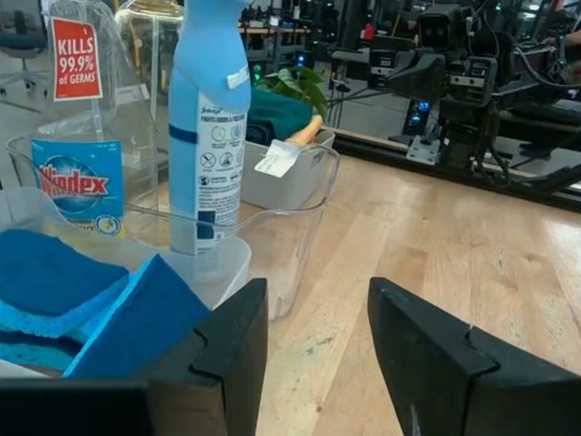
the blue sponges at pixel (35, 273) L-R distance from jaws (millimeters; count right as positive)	-154
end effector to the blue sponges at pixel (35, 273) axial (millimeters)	109
